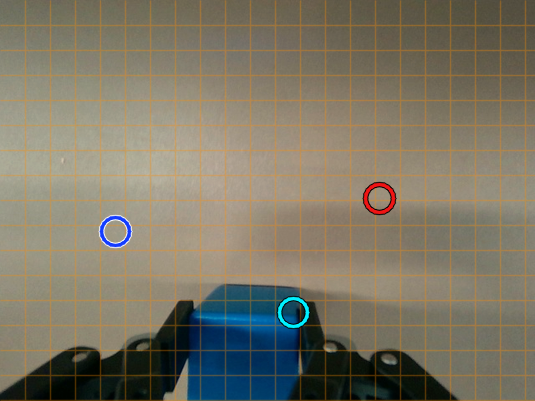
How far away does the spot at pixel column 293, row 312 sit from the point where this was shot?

~14.4 cm

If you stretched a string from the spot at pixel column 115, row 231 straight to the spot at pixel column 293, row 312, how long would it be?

~12.1 cm

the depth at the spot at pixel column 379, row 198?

~17.8 cm

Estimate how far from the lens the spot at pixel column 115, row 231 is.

~19.6 cm

